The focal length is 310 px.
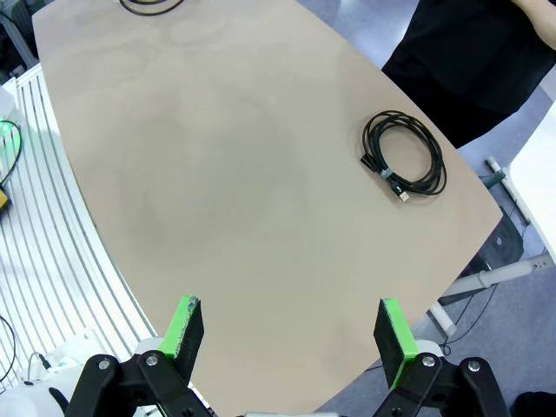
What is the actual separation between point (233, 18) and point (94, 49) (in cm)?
31.9

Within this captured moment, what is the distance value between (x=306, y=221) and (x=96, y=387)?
39.6 centimetres

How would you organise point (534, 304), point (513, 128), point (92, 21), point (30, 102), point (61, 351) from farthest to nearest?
point (513, 128) > point (534, 304) > point (30, 102) > point (92, 21) > point (61, 351)

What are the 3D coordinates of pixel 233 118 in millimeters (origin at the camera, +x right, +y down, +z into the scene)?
(-75, -161, 499)

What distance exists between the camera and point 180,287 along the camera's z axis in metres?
0.406

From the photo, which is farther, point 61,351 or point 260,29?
point 260,29

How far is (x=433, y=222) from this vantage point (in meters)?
0.478

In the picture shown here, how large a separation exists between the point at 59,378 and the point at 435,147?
2.516 ft

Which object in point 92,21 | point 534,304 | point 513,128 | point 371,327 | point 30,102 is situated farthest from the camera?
point 513,128

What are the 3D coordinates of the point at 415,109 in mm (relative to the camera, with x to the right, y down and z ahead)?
(271, -209, 553)

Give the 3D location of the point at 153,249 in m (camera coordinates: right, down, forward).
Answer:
(-0.178, 0.048, 0.418)

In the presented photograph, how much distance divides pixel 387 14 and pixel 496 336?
2400mm

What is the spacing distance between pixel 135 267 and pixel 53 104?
1.286 feet

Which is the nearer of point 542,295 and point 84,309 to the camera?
point 84,309

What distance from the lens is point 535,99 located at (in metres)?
1.987

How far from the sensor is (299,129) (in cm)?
50.5

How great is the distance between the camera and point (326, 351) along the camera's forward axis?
0.399m

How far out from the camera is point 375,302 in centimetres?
42.7

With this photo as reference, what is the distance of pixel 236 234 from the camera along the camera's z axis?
438 millimetres

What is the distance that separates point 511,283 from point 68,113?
2041 mm

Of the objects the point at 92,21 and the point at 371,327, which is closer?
the point at 371,327

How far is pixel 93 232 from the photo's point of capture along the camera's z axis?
549mm

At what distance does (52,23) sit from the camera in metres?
0.563
